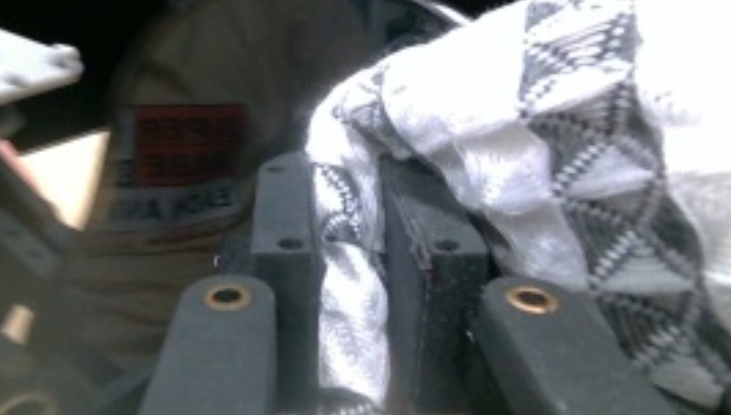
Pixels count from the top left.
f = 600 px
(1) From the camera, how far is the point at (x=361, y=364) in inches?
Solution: 3.3 in
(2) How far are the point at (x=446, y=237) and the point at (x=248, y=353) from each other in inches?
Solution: 1.2 in
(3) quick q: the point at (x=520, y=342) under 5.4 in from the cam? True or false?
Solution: true
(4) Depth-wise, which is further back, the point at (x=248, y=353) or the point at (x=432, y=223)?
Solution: the point at (x=432, y=223)
